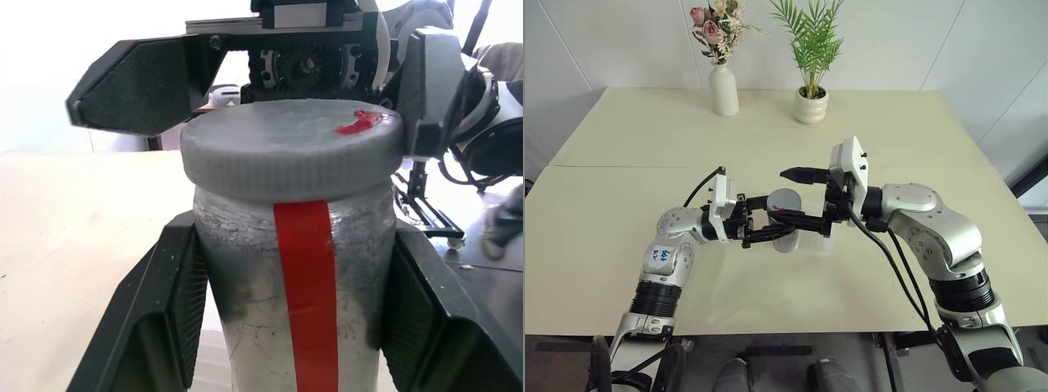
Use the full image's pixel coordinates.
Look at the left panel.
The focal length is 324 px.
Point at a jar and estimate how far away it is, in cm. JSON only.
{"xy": [294, 277], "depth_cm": 6.3}
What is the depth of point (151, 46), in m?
0.087
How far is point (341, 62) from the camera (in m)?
0.124
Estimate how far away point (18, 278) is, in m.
0.310
